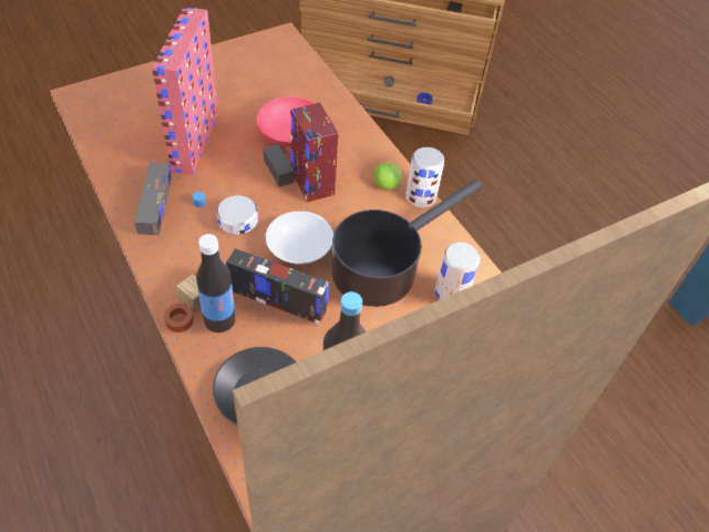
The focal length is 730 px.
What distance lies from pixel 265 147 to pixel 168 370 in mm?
869

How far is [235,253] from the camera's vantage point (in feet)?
4.469

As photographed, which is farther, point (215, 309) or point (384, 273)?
point (384, 273)

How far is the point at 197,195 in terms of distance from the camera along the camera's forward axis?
1539 mm

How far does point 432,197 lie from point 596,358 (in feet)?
1.743

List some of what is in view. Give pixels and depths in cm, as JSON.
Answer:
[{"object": "can", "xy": [456, 269], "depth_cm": 133.8}, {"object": "block", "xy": [189, 293], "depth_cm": 136.0}, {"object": "box", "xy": [278, 286], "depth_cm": 134.1}]

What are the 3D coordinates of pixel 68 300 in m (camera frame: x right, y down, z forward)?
(-0.915, 0.111, 2.294)

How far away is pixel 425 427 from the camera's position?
1.010 metres

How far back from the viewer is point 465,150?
2.838 meters

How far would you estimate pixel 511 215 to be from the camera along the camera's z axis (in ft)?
8.662

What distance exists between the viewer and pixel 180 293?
54.31 inches

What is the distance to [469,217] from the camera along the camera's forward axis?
262.1 centimetres

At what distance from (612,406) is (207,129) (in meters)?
1.413

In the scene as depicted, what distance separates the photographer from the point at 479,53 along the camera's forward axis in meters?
2.586

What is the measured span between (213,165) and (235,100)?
230 millimetres

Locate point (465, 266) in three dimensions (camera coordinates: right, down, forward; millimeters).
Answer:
(201, 1, 1336)

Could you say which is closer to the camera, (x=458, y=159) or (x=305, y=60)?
(x=305, y=60)

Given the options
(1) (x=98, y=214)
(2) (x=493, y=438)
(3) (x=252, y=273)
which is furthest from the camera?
(1) (x=98, y=214)
